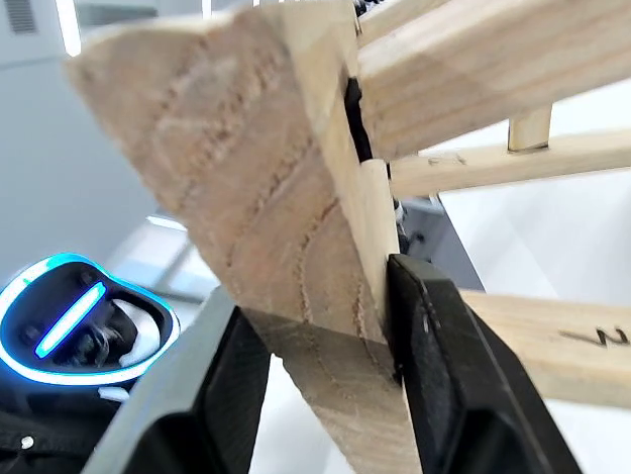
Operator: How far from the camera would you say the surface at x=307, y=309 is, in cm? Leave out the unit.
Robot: 6.3
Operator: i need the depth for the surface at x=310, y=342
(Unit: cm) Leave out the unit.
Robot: 6.8
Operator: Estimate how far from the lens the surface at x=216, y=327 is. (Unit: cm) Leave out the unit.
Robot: 6.2
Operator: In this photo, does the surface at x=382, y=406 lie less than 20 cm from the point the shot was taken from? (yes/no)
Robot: yes
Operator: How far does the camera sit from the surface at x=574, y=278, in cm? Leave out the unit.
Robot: 29.7
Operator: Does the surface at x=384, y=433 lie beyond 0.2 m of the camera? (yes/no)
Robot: no
